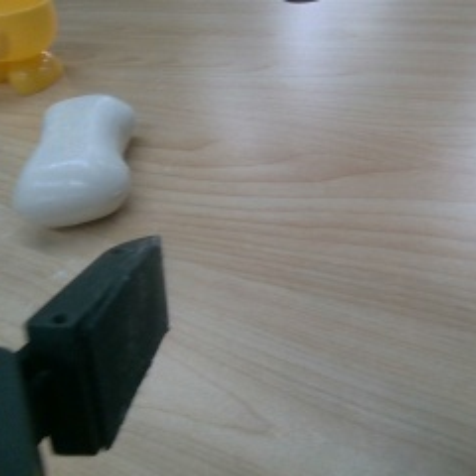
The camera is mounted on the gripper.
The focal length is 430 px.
Operator: Check whether the width of the white soap at (74, 183) is under 5 inches. (Y/N)
Robot: Y.
Operator: How far does the camera sit from the white soap at (74, 183)? (in inches) Digits only.
Robot: 7.2
